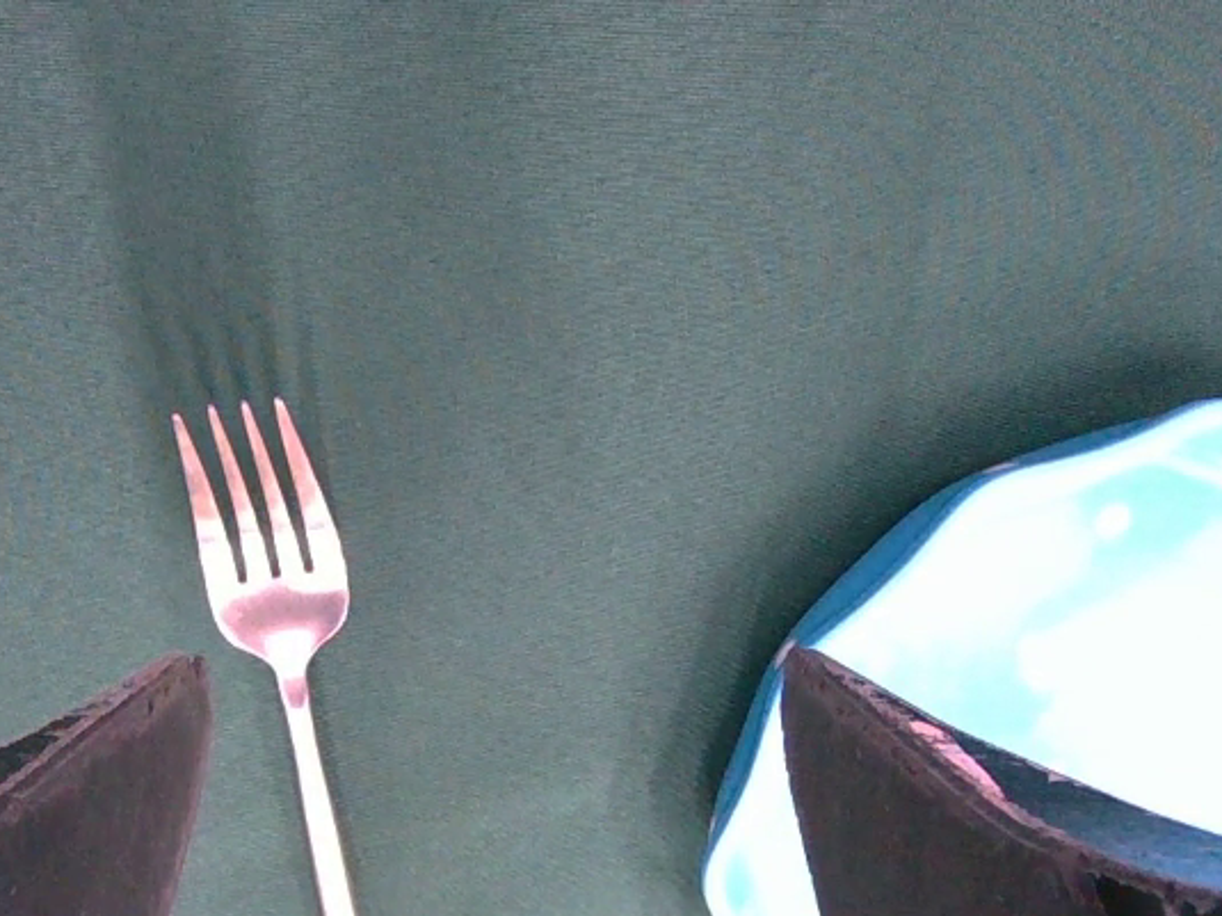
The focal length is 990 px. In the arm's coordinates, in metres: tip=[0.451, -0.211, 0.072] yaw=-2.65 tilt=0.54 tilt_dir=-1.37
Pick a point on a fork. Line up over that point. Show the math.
Fork: pixel (277, 604)
Going straight down, the gripper lands at: (448, 549)
Offset right in the image ≈ -0.034 m
Offset up in the image ≈ -0.009 m
Image right, in the arm's axes = (cos(yaw), sin(yaw)) = (cos(-2.65), sin(-2.65)) = (-0.882, -0.472)
Image up, in the arm's axes = (-sin(yaw), cos(yaw)) = (0.472, -0.882)
Move = offset right × image right + offset up × image up = -0.034 × (-0.882, -0.472) + (-0.009) × (0.472, -0.882) = (0.026, 0.024) m
New position = tip + move = (0.451, -0.211) + (0.026, 0.024) = (0.477, -0.187) m
Distance to move = √(0.026² + 0.024²) = 0.035 m
Lined up before moving (within 0.02 m)? 0.035 ≥ 0.02, so no
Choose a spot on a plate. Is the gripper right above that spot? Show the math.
Plate: pixel (1156, 604)
Going straight down, the gripper lands at: (448, 549)
Offset right in the image ≈ 0.165 m
Offset up in the image ≈ -0.023 m
Image right, in the arm's axes = (cos(yaw), sin(yaw)) = (cos(-2.65), sin(-2.65)) = (-0.882, -0.472)
Image up, in the arm's axes = (-sin(yaw), cos(yaw)) = (0.472, -0.882)
Move = offset right × image right + offset up × image up = 0.165 × (-0.882, -0.472) + (-0.023) × (0.472, -0.882) = (-0.156, -0.058) m
New position = tip + move = (0.451, -0.211) + (-0.156, -0.058) = (0.295, -0.269) m
Distance to move = √((-0.156)² + (-0.058)²) = 0.166 m
Lined up (within 0.02 m)? 0.166 ≥ 0.02, so no
